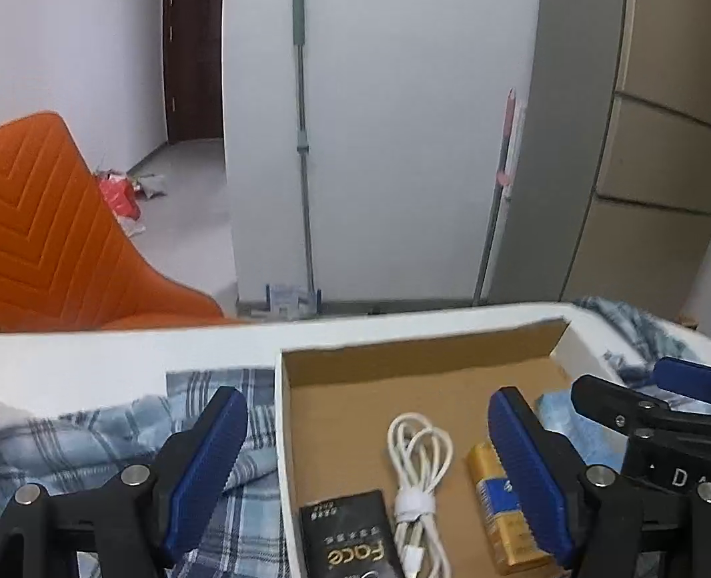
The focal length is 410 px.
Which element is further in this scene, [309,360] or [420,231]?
[420,231]

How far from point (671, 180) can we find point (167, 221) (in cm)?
240.2

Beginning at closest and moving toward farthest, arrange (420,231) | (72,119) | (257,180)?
(257,180) → (420,231) → (72,119)

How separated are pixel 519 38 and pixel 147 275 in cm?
123.4

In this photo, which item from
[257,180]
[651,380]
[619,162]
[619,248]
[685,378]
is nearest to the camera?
[685,378]

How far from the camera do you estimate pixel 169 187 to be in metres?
2.663

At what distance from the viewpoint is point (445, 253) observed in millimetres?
1455

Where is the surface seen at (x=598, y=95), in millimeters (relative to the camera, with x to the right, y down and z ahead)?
(570, -455, 763)

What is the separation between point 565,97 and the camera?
91.2 cm

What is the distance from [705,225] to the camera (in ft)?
2.817

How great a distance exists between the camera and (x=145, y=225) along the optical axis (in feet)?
7.134

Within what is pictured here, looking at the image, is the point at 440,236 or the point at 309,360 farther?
the point at 440,236

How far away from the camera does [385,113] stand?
116.7 cm

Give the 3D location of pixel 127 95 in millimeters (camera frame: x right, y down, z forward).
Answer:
(-1817, -1517, 2622)

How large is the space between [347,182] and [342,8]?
555mm

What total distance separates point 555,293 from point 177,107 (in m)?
3.688

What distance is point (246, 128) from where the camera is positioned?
1.157 meters

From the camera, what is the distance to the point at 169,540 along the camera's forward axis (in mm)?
59

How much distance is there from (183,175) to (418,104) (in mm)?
2295

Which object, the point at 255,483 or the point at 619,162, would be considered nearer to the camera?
the point at 255,483

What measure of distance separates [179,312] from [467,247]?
102.8cm

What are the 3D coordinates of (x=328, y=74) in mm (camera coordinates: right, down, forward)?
(-83, -629, 1088)

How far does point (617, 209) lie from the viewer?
83.2 centimetres
